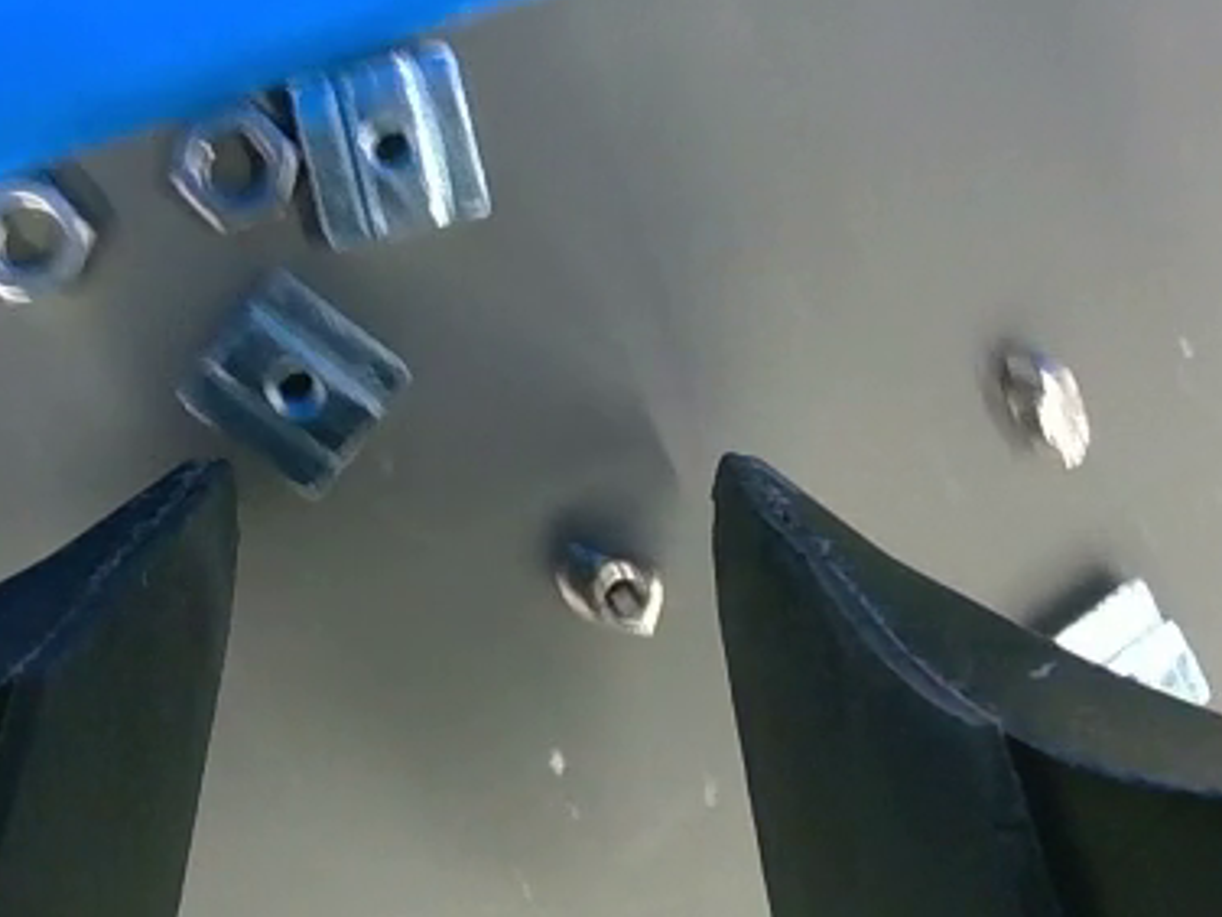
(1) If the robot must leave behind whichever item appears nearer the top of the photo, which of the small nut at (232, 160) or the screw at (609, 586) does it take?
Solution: the screw
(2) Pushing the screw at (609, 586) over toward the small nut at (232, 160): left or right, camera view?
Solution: left
